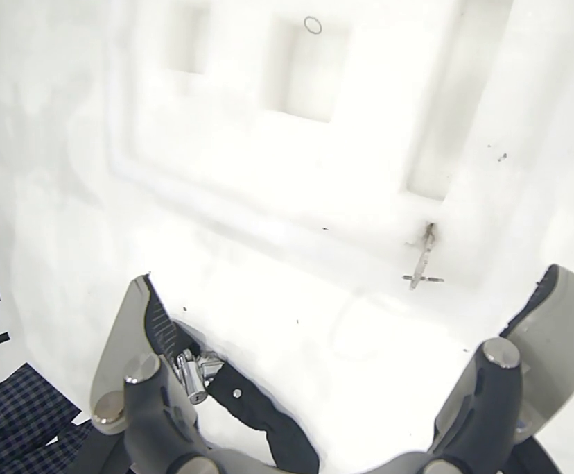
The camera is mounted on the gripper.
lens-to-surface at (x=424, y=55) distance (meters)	0.156
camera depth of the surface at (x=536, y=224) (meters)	0.135
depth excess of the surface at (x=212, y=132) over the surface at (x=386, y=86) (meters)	0.064
